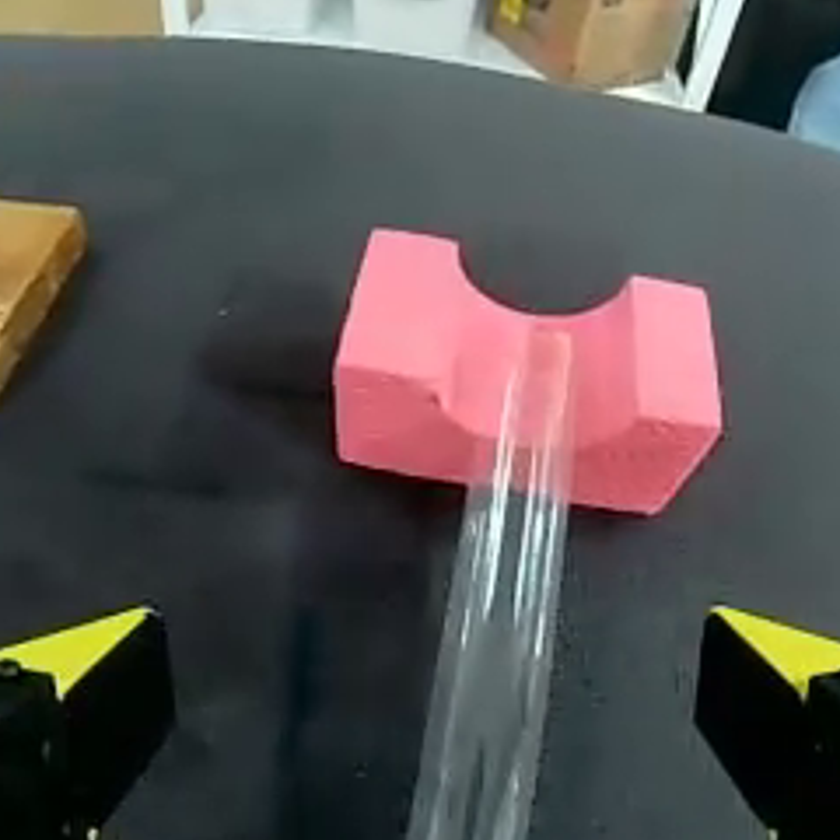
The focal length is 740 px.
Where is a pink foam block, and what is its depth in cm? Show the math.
Position in the image: (404, 376)
Opposite edges: (341, 341), (720, 412)
Span in the image = √((720 − 341)² + (412 − 341)²) = 386 px
Actual span ≈ 7.9 cm
Distance = focal length × actual span ÷ span in the image = 740 × 7.9 ÷ 386 = 15.1 cm
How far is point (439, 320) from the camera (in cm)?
15.5
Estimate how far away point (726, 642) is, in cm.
9.9
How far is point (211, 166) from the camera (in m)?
0.238
